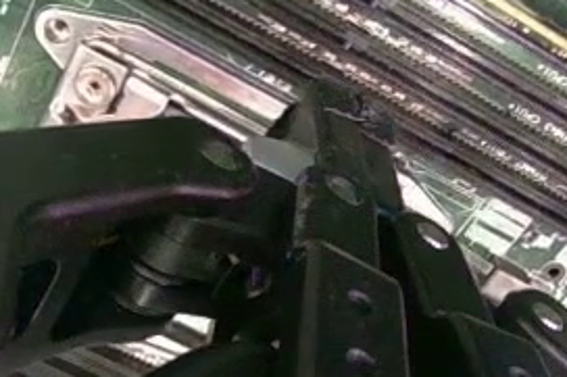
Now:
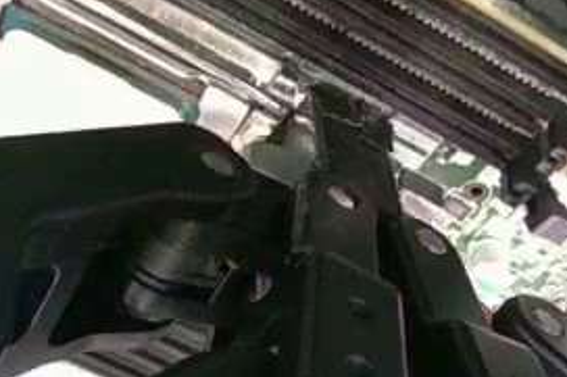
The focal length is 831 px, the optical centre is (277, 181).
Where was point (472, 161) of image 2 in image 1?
[553, 242]
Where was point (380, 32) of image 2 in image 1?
[482, 129]
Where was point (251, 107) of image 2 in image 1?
hidden
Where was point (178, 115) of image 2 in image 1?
hidden
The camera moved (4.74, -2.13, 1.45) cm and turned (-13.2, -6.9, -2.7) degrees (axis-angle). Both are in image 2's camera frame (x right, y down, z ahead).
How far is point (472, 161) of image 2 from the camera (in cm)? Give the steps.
In image 1: (553, 242)
Lens distortion: small
With the camera's turn undone = (553, 242) rotated by (13.2, 6.9, 2.7) degrees = (674, 64)
Disparity in x = 674 - 472 = 202 px
Pixels from centre = 674 - 277 = 397 px
Depth = (focal length * move right - pixels from centre * move ahead) / disparity = (831 * 4.74 - 397 * 1.45) / 202 = (3938.94 - 575.65) / 202 = 3363.29 / 202 = 16.6 cm
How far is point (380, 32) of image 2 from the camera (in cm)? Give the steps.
In image 1: (482, 129)
Lens distortion: small
With the camera's turn undone = (482, 129) rotated by (13.2, 6.9, 2.7) degrees = (611, -63)
Disparity in x = 611 - 380 = 231 px
Pixels from centre = 611 - 277 = 334 px
Depth = (focal length * move right - pixels from centre * move ahead) / disparity = (831 * 4.74 - 334 * 1.45) / 231 = (3938.94 - 484.3) / 231 = 3454.64 / 231 = 15.0 cm
